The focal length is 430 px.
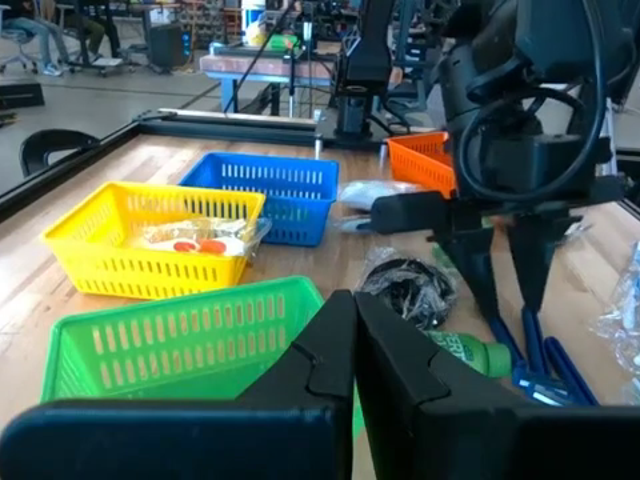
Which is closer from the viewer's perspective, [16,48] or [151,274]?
[151,274]

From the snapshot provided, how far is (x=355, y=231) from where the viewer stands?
18.90 inches

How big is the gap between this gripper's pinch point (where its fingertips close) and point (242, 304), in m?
0.18

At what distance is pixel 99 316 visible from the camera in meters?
0.25

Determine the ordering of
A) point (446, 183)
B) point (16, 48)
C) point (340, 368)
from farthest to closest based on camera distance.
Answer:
point (16, 48), point (446, 183), point (340, 368)

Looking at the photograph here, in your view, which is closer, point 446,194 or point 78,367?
point 78,367

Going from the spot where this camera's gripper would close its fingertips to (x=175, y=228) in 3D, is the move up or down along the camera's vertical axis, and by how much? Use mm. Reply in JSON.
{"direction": "up", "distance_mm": 30}

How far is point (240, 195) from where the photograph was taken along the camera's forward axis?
40.2 cm

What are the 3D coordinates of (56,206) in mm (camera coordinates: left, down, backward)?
(310, -40, -501)

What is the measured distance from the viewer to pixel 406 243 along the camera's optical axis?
0.47 metres

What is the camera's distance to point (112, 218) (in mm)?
408

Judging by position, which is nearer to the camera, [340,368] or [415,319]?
[340,368]

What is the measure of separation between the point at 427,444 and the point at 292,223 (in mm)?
379

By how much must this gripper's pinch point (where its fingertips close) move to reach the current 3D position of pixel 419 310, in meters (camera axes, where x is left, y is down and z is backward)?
(-0.069, 0.034, -0.229)

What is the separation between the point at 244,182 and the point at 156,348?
0.28 m

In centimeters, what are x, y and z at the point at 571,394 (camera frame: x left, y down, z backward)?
(-16.8, 10.3, -28.8)

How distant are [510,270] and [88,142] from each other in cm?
59.0

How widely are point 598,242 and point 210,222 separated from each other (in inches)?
16.87

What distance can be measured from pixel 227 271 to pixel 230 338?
0.178 feet

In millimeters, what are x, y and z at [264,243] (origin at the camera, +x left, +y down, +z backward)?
(58, 4, -450)

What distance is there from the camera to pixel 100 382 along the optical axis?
0.26 metres

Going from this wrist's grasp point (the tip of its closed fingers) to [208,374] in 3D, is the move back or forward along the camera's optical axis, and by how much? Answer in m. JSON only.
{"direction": "forward", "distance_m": 0.179}

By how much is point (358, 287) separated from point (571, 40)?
235 millimetres

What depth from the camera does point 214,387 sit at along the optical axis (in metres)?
0.28

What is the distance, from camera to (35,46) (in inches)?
166.90

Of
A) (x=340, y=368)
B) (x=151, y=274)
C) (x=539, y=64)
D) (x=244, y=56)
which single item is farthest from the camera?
(x=244, y=56)

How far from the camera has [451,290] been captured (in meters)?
0.36
